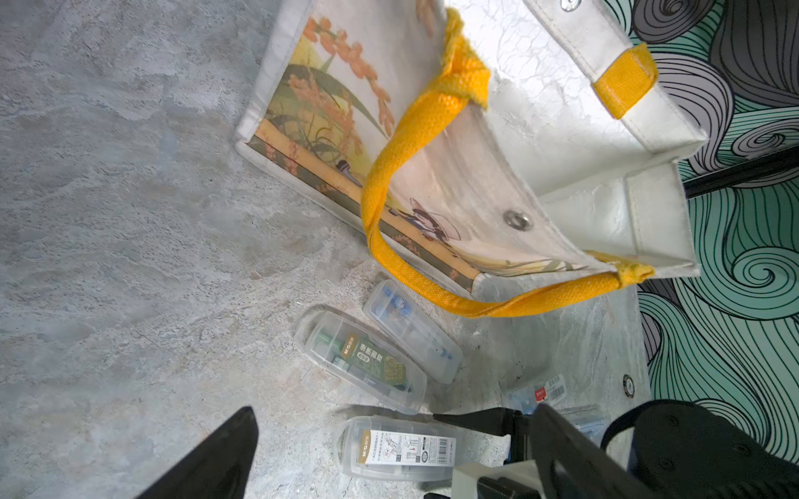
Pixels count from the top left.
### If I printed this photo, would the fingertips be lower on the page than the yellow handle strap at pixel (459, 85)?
Yes.

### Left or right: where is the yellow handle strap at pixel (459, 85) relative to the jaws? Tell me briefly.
The yellow handle strap at pixel (459, 85)? right.

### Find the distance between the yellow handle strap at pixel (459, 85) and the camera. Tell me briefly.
0.101 m.

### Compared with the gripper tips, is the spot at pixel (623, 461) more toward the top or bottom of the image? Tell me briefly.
The spot at pixel (623, 461) is nearer the bottom of the image than the gripper tips.

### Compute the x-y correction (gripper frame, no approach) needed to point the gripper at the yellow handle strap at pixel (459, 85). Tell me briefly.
Shift 0.023 m right and 0.093 m up.

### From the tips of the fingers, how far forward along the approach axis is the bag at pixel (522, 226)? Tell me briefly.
Something like 0.066 m.

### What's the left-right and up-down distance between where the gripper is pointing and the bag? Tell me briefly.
Shift 0.063 m right and 0.038 m up.

